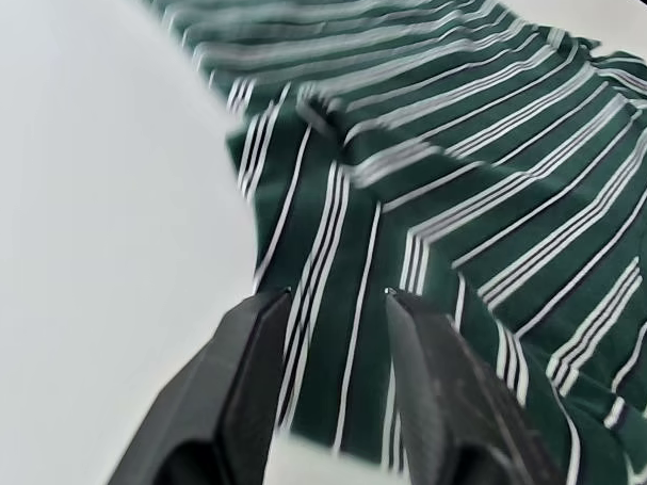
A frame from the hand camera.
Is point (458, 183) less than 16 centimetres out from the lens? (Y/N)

N

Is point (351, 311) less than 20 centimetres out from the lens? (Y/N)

Y

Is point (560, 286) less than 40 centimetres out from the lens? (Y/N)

Y

